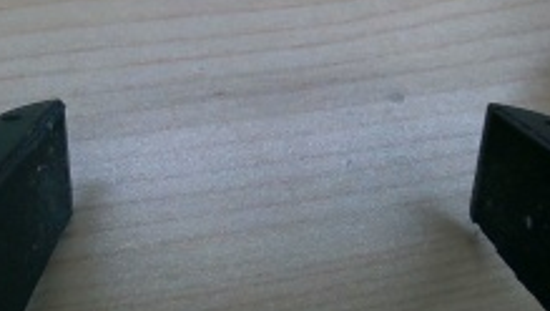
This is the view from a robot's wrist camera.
Input: Where along the depth axis is the spot at column 71, row 11, counting from the camera?
Output: Maybe 4.7 inches.
Input: Roughly how far is the spot at column 114, row 91 from the spot at column 264, row 302 in the actual scene?
Output: I get 2.1 inches.
Input: Give me the range from the camera to the spot at column 13, row 48.
Output: Around 4.5 inches.
